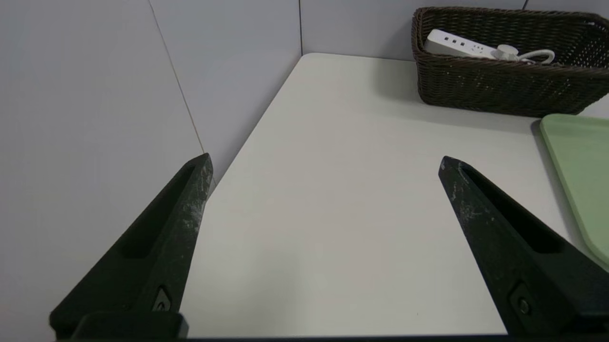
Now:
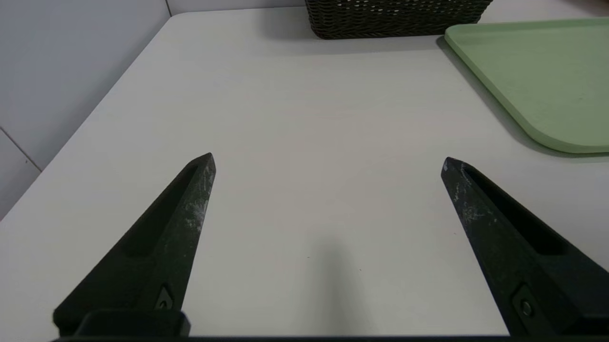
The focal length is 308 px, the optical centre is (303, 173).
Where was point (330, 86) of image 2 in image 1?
[423, 155]
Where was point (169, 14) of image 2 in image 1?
[301, 52]
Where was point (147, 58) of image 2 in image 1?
[283, 97]
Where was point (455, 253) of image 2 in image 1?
[486, 322]
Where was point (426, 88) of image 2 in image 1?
[506, 175]
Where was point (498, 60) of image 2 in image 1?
[588, 158]
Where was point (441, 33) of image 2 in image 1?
[539, 117]
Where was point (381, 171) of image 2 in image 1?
[447, 243]
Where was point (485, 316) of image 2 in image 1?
out of view
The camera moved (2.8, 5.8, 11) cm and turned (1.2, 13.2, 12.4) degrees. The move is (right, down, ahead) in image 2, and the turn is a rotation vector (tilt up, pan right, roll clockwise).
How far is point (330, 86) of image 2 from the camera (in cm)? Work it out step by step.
Same point in image 1: (423, 155)
Lens distortion: small
Without the rotation = (423, 155) rotated by (-1.2, -13.2, -12.4) degrees = (342, 146)
Disparity in y = 146 − 86 = 60 px
Pixels from centre = 146 − 173 = -27 px
Depth = (focal length × move down − pixels from centre × move ahead) / disparity = (308 × 5.8 − (-27) × 11) / 60 = (1786.4 − (-297)) / 60 = 2083.4 / 60 = 34.7 cm
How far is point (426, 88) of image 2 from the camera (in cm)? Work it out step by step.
Same point in image 1: (506, 175)
Lens distortion: small
Without the rotation = (506, 175) rotated by (-1.2, -13.2, -12.4) degrees = (414, 149)
Disparity in y = 149 − 88 = 61 px
Pixels from centre = 149 − 173 = -24 px
Depth = (focal length × move down − pixels from centre × move ahead) / disparity = (308 × 5.8 − (-24) × 11) / 61 = (1786.4 − (-264)) / 61 = 2050.4 / 61 = 33.6 cm
